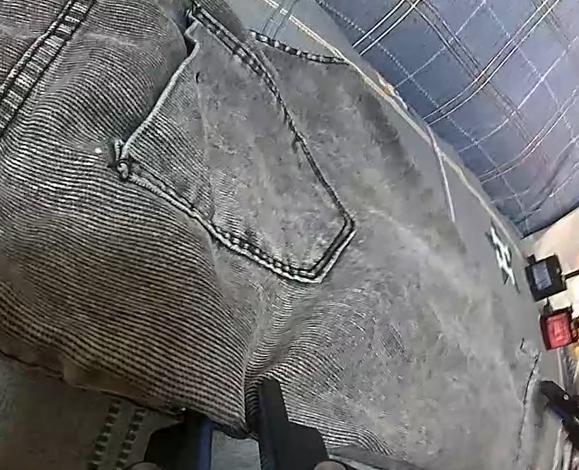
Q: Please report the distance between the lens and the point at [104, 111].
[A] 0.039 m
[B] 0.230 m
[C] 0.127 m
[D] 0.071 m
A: [C]
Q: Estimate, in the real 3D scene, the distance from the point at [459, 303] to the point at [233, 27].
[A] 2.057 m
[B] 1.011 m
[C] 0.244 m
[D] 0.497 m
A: [C]
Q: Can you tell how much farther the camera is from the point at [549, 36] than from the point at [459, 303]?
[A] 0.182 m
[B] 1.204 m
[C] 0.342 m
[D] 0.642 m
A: [A]
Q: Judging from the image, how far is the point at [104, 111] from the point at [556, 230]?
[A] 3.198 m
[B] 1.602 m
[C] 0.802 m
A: [C]
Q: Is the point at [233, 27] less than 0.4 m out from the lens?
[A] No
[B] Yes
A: [B]
